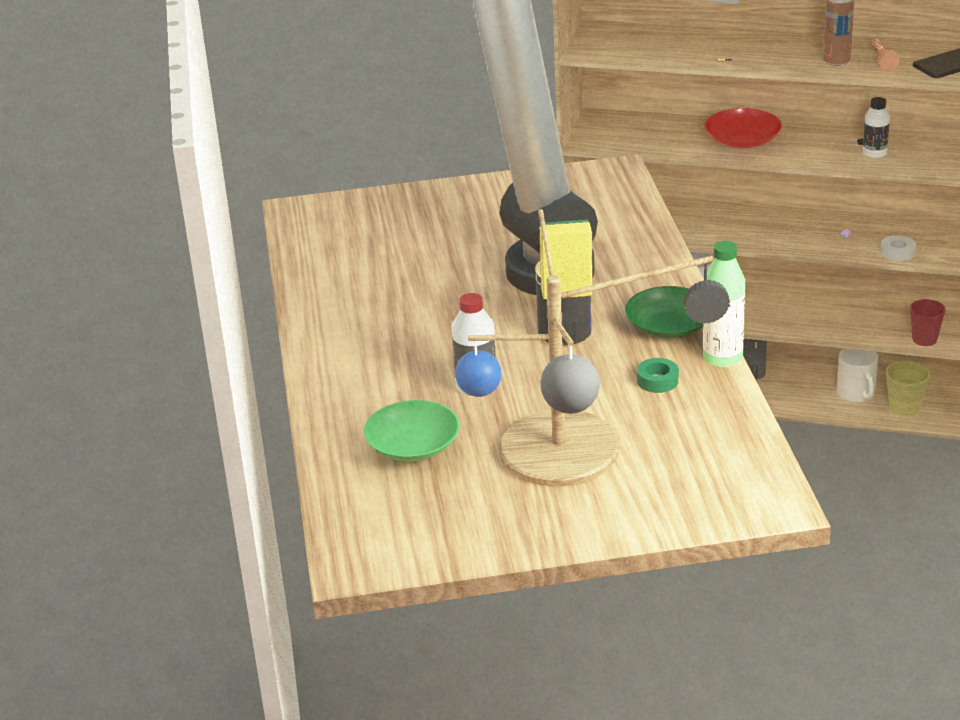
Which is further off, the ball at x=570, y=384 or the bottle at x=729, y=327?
the bottle
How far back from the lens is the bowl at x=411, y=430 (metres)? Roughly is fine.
2.4 m
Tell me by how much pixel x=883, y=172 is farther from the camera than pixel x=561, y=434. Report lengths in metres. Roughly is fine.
1.3 m
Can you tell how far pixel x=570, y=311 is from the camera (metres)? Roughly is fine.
2.5 m
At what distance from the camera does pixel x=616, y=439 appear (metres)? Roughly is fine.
2.3 m
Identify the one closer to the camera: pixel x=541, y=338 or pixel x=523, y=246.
pixel x=541, y=338
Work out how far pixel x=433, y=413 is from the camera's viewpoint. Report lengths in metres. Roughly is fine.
2.4 m
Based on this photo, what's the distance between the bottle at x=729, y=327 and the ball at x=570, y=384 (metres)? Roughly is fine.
0.5 m
